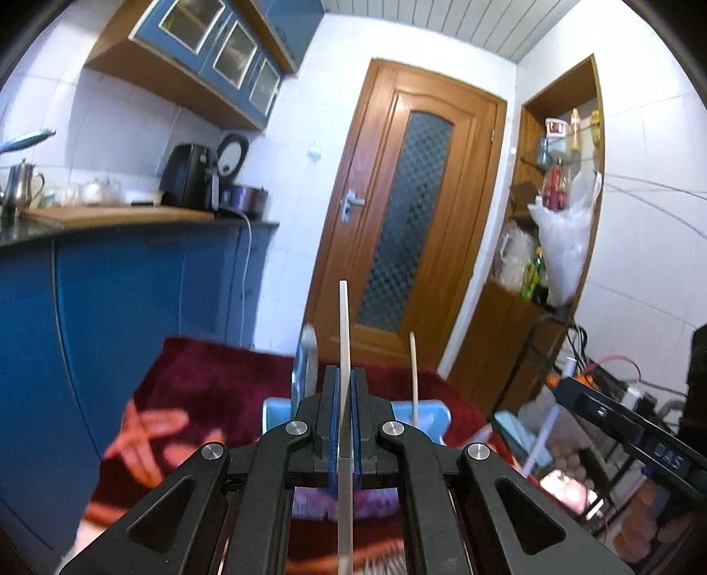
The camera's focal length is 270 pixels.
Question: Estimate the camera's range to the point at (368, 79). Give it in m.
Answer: 1.17 m from the camera.

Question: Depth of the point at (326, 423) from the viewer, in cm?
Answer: About 8 cm from the camera.

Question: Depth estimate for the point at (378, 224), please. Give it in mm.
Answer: Somewhere near 1400 mm.

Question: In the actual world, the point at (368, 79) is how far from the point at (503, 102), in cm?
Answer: Roughly 84 cm in a straight line.

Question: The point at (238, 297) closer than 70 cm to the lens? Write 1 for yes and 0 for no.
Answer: 0

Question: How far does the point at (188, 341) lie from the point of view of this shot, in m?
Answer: I'd say 0.45 m.

